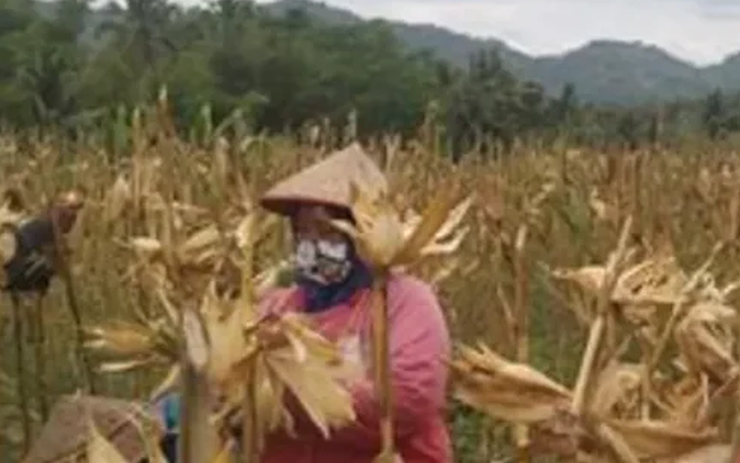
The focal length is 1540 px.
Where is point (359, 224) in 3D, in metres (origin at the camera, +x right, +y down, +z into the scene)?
(-0.01, -0.01, 1.40)

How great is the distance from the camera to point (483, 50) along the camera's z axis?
36.7 metres

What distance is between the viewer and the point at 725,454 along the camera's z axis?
1283 mm

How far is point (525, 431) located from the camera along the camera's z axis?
1560mm

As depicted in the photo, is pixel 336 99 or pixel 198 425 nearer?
pixel 198 425

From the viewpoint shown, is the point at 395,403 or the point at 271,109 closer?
the point at 395,403

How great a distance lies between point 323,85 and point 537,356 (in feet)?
111

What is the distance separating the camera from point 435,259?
7.01ft

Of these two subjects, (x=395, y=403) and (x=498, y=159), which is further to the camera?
(x=498, y=159)

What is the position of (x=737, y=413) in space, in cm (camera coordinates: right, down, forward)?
(33, 16, 136)

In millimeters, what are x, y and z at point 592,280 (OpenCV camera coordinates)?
(221, 49, 1518)

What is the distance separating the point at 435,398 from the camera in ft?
7.91

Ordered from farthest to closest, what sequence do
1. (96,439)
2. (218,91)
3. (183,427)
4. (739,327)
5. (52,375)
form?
(218,91) > (52,375) > (739,327) > (96,439) > (183,427)

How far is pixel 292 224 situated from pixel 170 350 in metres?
1.18

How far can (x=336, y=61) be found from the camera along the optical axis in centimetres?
4271

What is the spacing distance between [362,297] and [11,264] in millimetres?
611

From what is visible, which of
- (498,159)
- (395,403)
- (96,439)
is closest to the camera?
(96,439)

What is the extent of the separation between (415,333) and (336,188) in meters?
0.26

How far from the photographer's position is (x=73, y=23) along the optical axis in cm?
4072

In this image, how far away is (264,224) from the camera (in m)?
2.17

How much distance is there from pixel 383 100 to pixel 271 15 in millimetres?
10601

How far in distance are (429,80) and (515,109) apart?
48.0 feet

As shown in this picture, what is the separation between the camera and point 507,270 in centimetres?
496
